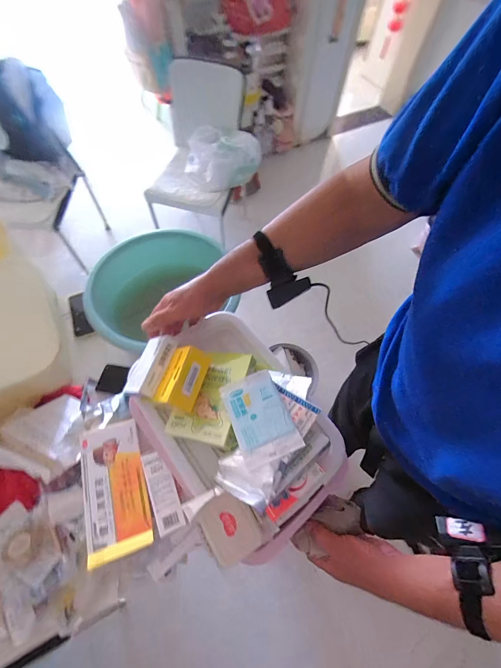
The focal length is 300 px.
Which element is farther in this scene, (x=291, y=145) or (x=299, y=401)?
(x=291, y=145)

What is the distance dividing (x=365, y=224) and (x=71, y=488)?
0.66m

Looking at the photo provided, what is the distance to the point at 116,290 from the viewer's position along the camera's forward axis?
779 mm

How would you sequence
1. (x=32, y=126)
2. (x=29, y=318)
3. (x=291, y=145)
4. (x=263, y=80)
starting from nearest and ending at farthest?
(x=29, y=318), (x=32, y=126), (x=263, y=80), (x=291, y=145)

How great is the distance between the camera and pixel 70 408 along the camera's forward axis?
616 millimetres

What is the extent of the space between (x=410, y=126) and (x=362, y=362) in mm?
452

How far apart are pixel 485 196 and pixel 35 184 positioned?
2033 mm

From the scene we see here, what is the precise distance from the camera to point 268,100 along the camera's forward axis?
2215 mm

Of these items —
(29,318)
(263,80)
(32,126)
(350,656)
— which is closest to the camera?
(29,318)

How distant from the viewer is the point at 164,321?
0.47 metres

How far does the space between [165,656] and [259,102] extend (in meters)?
3.09

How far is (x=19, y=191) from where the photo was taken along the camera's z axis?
156.1 centimetres

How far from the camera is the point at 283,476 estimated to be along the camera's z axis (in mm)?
379

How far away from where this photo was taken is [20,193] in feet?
5.14

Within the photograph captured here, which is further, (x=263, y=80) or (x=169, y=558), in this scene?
(x=263, y=80)

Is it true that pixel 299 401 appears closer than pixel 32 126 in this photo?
Yes

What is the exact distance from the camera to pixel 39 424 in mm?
566

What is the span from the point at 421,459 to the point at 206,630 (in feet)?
4.67

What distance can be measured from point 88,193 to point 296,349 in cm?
168.8

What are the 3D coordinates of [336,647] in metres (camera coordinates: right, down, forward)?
(0.399, 1.462, 1.386)

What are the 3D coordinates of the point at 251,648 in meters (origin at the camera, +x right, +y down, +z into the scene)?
(0.006, 1.406, 1.330)

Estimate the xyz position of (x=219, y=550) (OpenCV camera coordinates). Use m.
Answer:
(-0.039, 0.275, 0.376)

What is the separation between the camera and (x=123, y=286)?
0.78 meters
